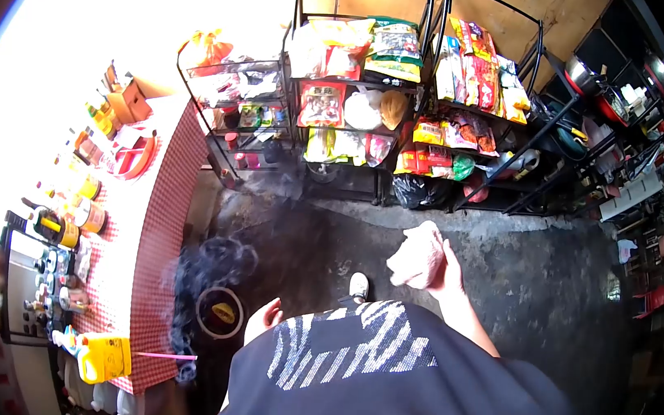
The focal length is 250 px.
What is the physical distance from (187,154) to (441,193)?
1.368 meters

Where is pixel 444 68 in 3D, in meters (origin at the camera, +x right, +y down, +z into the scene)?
(0.396, -0.511, 0.748)

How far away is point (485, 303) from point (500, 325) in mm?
239

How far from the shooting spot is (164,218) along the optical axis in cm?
81.3

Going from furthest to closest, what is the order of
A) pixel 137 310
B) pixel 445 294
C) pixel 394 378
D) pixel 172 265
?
pixel 172 265 > pixel 137 310 > pixel 445 294 > pixel 394 378

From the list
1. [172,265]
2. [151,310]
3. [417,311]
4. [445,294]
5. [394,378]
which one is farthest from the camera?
[172,265]

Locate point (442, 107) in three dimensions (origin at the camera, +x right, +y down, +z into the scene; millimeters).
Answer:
(473, -442, 961)

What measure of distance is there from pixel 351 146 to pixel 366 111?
0.947ft

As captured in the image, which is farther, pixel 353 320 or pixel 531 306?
pixel 531 306

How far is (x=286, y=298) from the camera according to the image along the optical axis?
134.5cm

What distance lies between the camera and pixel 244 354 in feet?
1.035

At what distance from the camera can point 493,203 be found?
5.192 feet

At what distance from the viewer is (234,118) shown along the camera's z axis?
1.141 metres

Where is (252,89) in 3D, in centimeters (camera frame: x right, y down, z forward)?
(-33.5, -49.6, 94.2)

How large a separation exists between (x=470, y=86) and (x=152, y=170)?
119.2cm

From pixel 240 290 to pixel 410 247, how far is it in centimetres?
113.0

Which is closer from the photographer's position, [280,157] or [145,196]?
[145,196]

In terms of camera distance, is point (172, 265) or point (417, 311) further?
point (172, 265)

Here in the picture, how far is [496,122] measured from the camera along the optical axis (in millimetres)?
1033

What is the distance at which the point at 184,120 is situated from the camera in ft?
2.889

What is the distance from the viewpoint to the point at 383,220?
154.3 cm

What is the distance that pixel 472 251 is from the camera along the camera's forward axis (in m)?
1.499

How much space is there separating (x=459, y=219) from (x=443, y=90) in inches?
42.21
